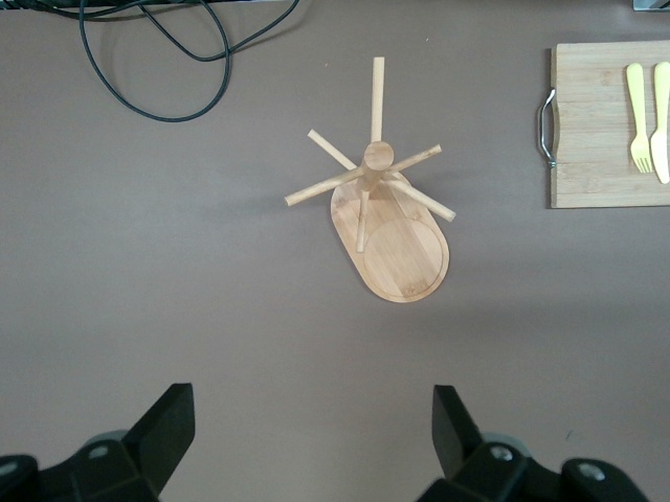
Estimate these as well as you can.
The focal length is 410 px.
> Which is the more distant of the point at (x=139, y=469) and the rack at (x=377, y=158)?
the rack at (x=377, y=158)
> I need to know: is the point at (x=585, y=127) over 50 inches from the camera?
no
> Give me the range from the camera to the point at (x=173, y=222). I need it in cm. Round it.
62 centimetres
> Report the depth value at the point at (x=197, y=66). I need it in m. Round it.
0.61 metres
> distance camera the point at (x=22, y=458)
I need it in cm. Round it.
11 centimetres
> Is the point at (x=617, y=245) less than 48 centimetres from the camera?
no
